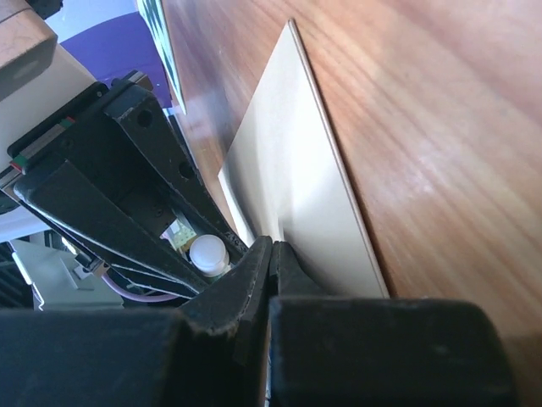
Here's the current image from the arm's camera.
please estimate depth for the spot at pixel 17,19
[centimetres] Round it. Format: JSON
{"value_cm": 11}
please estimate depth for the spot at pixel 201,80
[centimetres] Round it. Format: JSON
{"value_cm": 22}
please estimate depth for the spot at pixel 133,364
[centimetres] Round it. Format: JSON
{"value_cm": 3}
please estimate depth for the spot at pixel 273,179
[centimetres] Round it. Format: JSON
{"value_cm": 14}
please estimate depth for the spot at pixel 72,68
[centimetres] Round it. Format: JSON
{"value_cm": 16}
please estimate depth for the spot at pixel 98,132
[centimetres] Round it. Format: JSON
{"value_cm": 17}
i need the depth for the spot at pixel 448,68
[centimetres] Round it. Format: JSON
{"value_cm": 4}
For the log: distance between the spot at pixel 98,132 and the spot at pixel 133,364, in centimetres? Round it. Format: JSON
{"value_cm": 16}
